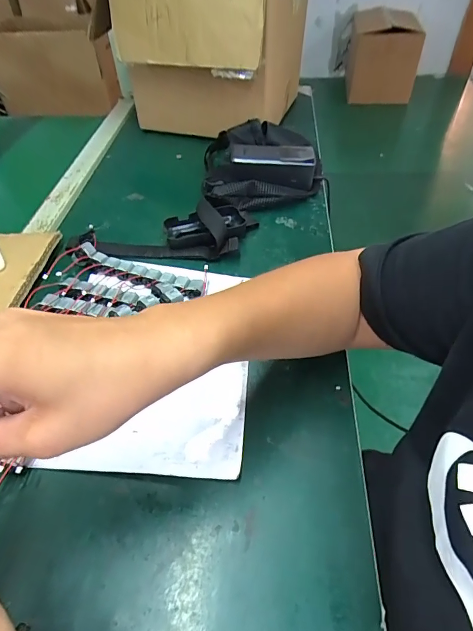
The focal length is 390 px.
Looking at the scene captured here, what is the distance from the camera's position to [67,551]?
295 mm

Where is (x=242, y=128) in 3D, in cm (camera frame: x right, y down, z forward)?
(1.1, -33.0, 68.6)

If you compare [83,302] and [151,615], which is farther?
[83,302]

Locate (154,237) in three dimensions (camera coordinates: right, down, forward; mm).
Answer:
(-116, -110, 550)

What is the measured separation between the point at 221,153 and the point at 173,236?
0.769 feet

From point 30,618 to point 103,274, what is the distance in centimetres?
34.2

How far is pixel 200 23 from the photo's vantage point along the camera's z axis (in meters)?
0.58

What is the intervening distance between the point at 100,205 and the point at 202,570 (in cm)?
52.2

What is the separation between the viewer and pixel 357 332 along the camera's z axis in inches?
14.68

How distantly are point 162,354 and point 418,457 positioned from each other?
0.814ft

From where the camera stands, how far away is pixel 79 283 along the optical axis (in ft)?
1.52

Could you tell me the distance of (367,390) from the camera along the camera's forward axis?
2.290 ft

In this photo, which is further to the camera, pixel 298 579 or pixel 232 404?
pixel 232 404

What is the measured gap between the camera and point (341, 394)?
1.265 feet

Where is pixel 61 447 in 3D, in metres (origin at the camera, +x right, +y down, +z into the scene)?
(-0.088, 0.067, 0.196)

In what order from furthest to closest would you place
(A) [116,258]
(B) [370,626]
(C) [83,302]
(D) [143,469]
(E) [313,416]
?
1. (A) [116,258]
2. (C) [83,302]
3. (E) [313,416]
4. (D) [143,469]
5. (B) [370,626]

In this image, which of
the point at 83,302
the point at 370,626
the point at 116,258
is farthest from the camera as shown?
the point at 116,258

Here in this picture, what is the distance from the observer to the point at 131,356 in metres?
0.21

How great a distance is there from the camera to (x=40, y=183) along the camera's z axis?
3.254ft

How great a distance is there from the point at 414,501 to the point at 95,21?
0.81 metres

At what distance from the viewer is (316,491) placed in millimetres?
321

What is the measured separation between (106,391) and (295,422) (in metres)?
0.22

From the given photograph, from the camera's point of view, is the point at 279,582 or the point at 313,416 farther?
the point at 313,416
